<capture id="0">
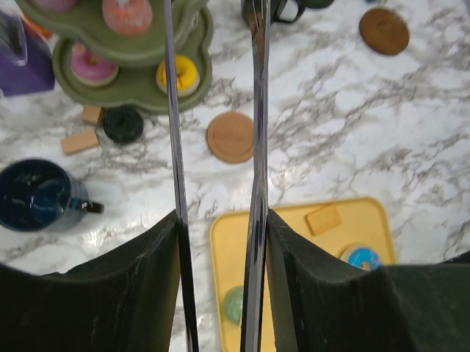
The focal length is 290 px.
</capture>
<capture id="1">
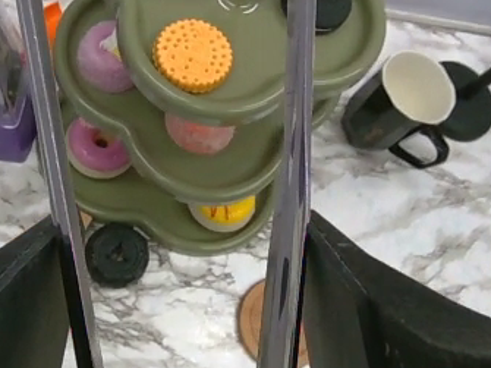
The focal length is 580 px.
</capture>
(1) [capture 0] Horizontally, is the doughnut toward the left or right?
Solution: Left.
